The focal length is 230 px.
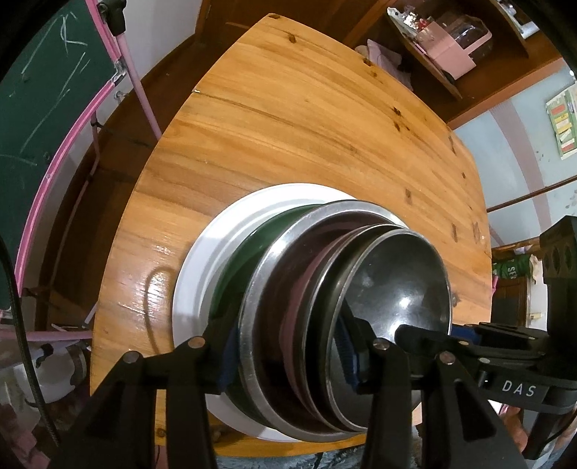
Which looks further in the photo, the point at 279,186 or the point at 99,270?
the point at 99,270

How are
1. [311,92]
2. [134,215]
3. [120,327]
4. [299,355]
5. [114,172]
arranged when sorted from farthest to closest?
[114,172], [311,92], [134,215], [120,327], [299,355]

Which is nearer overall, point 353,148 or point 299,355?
point 299,355

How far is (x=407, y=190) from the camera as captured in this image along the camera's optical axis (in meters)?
0.279

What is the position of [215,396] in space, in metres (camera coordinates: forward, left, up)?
(0.124, 0.051, -0.113)

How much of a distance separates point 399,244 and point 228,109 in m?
0.198

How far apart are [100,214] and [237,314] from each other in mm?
876

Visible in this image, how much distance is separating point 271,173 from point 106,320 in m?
0.188

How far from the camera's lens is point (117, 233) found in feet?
0.460

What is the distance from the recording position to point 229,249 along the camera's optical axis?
0.154m

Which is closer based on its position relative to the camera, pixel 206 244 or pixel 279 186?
pixel 206 244

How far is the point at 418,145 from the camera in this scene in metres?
0.332

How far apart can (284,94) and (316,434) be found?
31.4 centimetres

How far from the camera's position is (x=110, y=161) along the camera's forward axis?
0.689 m

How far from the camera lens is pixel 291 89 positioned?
0.242 metres

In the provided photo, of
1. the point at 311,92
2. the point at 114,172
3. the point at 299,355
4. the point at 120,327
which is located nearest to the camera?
the point at 299,355

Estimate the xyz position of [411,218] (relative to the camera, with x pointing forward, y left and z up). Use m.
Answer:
(0.269, -0.161, 0.022)

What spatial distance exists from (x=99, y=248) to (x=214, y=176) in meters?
0.763

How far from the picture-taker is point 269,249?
102mm

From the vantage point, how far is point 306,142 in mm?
228

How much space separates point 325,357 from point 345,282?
0.108ft

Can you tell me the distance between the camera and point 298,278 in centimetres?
10.7

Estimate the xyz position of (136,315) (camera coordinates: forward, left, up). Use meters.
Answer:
(0.133, 0.111, -0.058)
